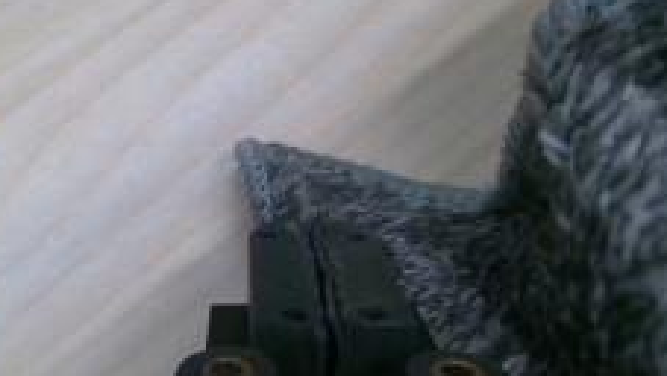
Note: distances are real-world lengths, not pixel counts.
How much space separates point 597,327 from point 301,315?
0.05 m

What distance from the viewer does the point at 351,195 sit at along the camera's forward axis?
0.11 m

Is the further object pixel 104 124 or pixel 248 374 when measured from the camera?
pixel 104 124

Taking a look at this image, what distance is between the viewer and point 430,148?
0.456ft

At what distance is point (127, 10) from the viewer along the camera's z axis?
5.53 inches

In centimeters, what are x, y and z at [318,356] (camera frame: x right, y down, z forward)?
(-0.2, 2.1, 7.9)

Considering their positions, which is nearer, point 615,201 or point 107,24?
point 615,201

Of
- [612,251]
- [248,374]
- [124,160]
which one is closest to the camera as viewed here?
[248,374]

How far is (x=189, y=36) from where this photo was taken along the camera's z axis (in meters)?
0.14

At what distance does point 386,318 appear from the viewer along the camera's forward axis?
0.08m

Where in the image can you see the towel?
[659, 210]

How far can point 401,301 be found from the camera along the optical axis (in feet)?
0.27

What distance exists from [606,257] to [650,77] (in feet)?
0.10

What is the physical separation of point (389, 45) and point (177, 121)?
51 mm

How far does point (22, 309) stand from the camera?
110 mm

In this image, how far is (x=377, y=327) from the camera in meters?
0.08

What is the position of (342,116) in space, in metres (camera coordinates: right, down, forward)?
(0.001, -0.015, 0.139)
